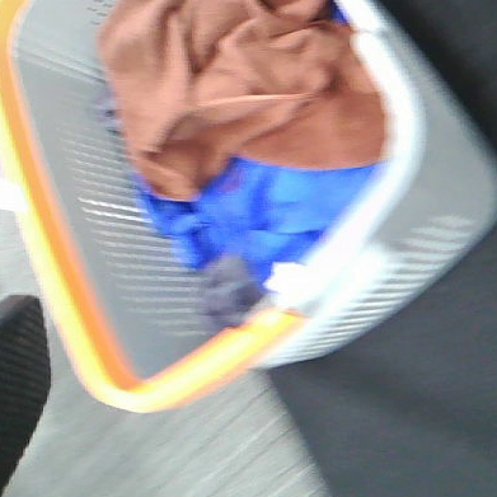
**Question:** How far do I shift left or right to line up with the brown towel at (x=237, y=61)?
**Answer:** Left: 4.2 cm.

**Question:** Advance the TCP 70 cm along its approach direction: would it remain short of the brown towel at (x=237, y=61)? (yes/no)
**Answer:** No.

